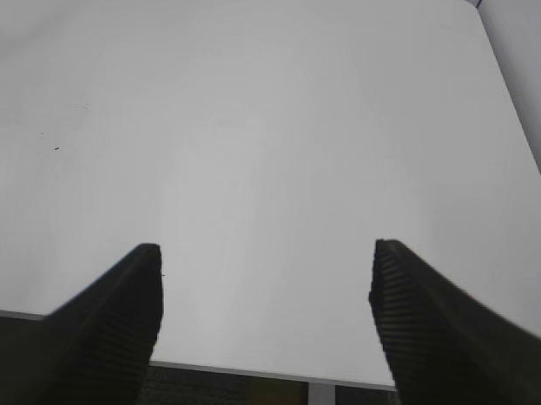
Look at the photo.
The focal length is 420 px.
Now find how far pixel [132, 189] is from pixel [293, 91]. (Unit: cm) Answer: 22.3
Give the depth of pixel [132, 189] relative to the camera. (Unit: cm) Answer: 40.7
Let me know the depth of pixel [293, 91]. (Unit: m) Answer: 0.506
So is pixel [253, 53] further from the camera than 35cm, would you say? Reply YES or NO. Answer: YES
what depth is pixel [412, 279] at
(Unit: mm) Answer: 95
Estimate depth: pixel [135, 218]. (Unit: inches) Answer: 15.4
